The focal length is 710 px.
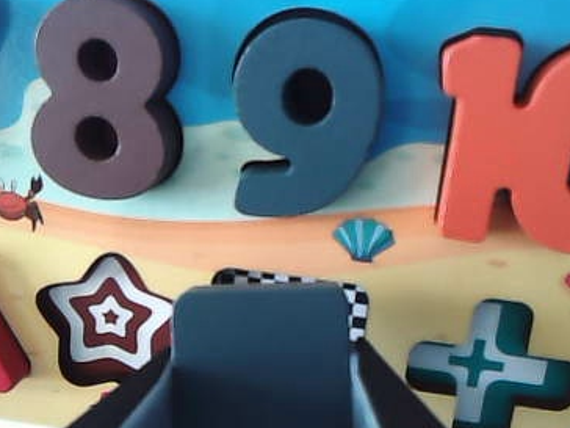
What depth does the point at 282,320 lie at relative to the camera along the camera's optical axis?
121 millimetres

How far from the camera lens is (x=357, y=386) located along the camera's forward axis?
0.108m

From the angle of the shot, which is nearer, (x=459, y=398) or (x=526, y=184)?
(x=526, y=184)

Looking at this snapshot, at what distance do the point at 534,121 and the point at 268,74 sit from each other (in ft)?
0.153

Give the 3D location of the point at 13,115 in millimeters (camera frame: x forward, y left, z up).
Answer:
(143, 53, 19)

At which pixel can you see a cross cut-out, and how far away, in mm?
(494,369), 148 mm

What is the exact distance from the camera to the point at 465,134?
4.88 inches

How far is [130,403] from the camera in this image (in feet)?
0.326

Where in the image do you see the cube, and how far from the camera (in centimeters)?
(265, 372), 11.9 centimeters

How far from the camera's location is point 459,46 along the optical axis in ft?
0.398

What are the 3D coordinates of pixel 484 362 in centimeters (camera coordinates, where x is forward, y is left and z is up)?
(14.8, -4.2, -3.1)

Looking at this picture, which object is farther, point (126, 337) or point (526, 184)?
point (126, 337)

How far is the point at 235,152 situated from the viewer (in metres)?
0.138

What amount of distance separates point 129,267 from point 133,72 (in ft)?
0.145

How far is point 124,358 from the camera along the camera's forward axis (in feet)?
0.526

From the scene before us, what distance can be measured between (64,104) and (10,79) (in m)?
0.016

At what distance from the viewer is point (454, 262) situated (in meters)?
0.138

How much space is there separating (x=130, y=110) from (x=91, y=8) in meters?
0.018
